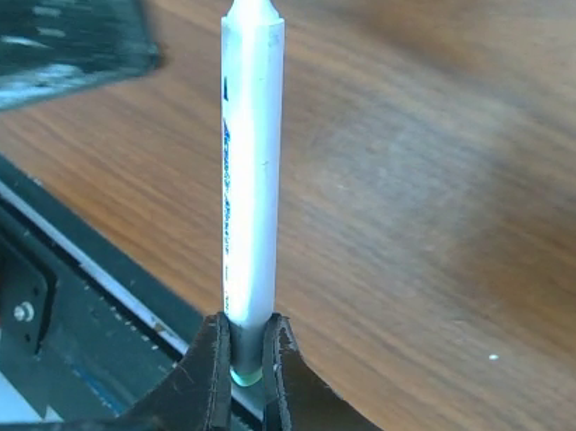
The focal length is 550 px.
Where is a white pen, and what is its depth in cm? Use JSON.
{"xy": [252, 143], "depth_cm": 11.4}
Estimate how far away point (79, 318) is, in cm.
35.6
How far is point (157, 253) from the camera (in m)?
0.30
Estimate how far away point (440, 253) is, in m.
0.21
